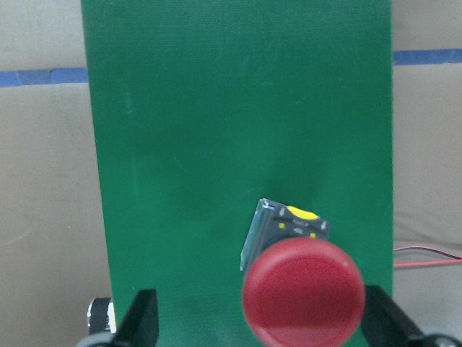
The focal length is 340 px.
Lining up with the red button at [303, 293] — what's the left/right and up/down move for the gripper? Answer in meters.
right by 0.016 and up by 0.013
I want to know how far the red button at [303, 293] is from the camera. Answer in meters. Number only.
0.133
